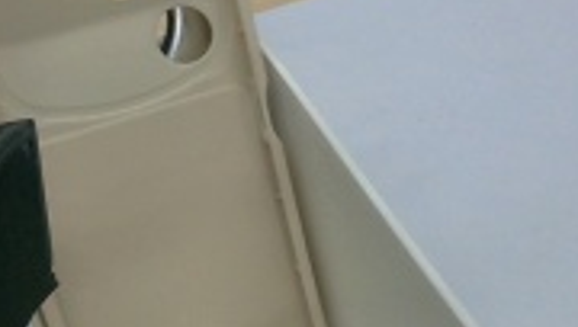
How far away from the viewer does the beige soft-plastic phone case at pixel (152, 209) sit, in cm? Approx. 22.1 centimeters.
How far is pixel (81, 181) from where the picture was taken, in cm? Approx. 21.0 centimeters.
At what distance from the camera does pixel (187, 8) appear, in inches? Approx. 8.6 inches.
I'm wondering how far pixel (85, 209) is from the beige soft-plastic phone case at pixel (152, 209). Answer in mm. Approx. 20 millimeters.
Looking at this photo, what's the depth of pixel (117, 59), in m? Approx. 0.209 meters.
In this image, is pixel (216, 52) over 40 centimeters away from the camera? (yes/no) No.
